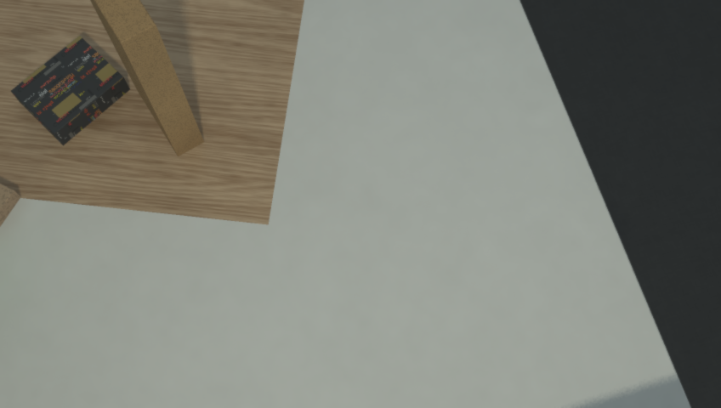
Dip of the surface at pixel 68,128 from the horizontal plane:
89 degrees
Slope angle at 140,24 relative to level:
0 degrees
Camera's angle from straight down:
20 degrees
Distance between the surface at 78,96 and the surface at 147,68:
0.204 meters
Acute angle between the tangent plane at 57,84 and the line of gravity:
90 degrees
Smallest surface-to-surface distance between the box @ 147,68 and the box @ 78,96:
0.007 meters
